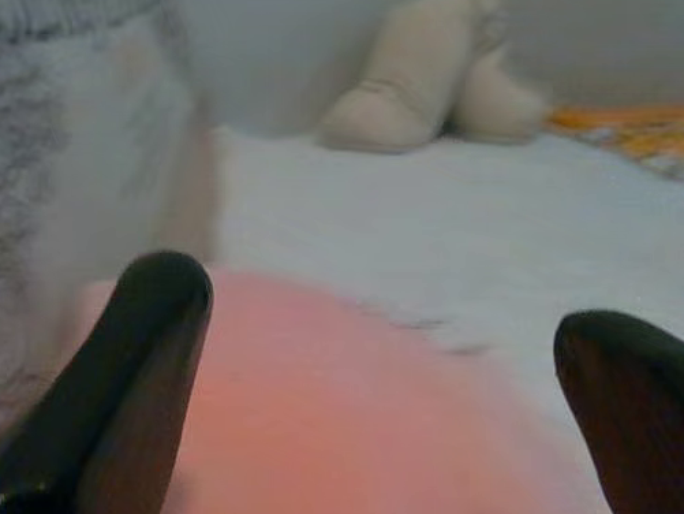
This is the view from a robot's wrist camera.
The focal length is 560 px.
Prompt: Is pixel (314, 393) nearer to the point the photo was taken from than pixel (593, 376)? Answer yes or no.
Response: No

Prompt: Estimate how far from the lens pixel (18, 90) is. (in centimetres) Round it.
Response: 31 centimetres

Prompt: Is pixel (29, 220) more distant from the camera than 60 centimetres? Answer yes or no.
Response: No

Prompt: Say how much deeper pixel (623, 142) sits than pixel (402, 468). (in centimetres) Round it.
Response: 98 centimetres

